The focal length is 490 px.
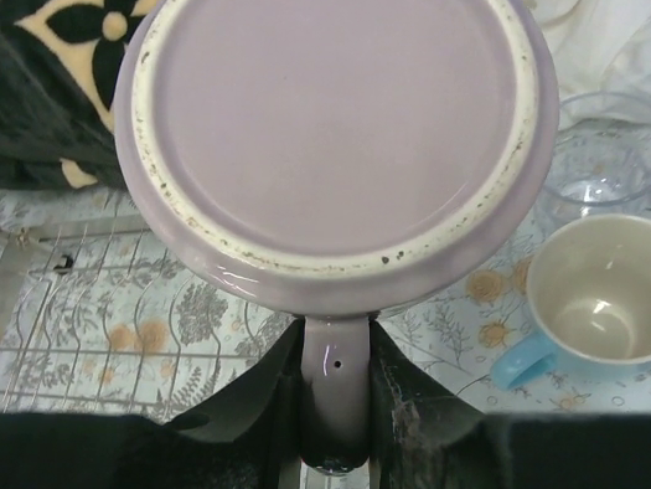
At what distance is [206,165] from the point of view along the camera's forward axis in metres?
0.11

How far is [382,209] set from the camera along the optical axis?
0.10 metres

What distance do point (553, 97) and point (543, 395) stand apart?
0.27m

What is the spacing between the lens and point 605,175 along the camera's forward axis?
0.37 m

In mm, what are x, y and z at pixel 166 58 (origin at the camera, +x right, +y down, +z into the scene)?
(-37, -43, 115)

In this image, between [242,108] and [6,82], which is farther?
[6,82]

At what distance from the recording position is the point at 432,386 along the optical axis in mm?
92

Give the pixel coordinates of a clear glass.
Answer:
[614, 153]

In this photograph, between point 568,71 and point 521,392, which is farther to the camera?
point 568,71

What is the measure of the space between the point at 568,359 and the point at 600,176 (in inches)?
7.34

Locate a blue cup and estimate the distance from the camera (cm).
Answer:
(614, 292), 32.0 cm

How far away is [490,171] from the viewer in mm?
101

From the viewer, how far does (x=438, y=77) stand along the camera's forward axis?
0.11 m

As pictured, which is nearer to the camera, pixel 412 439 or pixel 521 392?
pixel 412 439

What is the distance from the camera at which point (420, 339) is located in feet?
1.23

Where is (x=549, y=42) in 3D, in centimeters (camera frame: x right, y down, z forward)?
(18.3, -16.5, 39.7)

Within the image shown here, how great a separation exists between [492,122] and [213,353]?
38.3 cm

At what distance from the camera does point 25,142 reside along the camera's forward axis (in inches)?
19.75

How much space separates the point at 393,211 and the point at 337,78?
35mm
